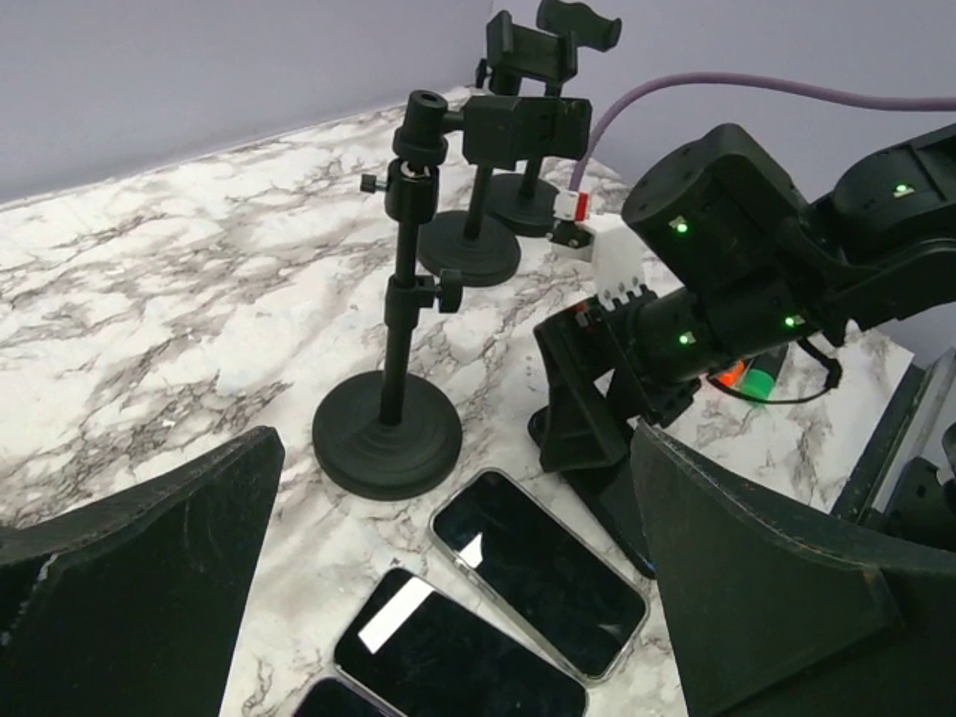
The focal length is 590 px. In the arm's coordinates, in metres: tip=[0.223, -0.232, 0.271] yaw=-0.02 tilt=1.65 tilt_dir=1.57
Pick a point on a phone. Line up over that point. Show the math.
Phone: pixel (553, 586)
Going straight down, the gripper lands at: (388, 711)
Offset right in the picture ≈ 0.099 m
Offset up in the picture ≈ 0.077 m
Picture right, in the arm's axes = (cos(yaw), sin(yaw)) = (cos(-0.02), sin(-0.02)) = (1.000, -0.020)
Picture up, in the arm's axes = (-sin(yaw), cos(yaw)) = (0.020, 1.000)
Move = offset right × picture right + offset up × picture up = 0.099 × (1.000, -0.020) + 0.077 × (0.020, 1.000) = (0.101, 0.075) m
New position = tip + move = (0.223, -0.232) + (0.101, 0.075) = (0.324, -0.157) m
Length of the move = √(0.101² + 0.075²) = 0.126 m
Already lined up (within 0.02 m)? 0.126 ≥ 0.02, so no
